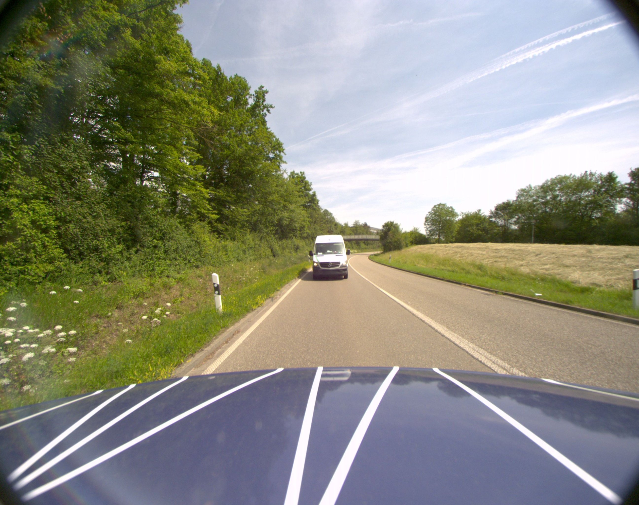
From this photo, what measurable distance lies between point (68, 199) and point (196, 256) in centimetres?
480

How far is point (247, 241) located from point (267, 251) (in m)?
3.70

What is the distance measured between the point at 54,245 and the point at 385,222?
2404 inches

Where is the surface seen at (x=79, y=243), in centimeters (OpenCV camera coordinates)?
(-594, -27, 551)

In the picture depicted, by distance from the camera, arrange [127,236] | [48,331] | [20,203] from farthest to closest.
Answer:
1. [127,236]
2. [20,203]
3. [48,331]

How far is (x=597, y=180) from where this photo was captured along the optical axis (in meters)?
33.2

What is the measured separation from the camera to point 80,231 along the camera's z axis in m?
5.43

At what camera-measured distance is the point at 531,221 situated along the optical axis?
38.2 metres

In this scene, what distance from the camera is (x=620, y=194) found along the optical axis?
29605 mm

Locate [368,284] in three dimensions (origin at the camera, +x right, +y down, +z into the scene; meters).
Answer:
(2.24, 1.40, 10.54)

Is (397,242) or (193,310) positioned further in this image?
(397,242)

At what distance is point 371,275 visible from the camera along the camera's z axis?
1457cm

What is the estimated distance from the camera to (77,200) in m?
5.51

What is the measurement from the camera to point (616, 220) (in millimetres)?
28763

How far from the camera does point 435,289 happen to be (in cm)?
929

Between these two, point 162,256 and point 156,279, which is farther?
point 162,256

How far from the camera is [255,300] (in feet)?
22.7

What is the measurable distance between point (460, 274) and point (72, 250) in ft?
51.5

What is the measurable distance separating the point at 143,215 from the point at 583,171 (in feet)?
176

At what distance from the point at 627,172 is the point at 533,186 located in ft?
36.4

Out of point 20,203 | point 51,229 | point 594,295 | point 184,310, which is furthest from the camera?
point 594,295

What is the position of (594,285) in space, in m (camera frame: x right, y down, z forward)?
(10.05, 1.13, 8.22)

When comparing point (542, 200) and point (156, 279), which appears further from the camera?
point (542, 200)
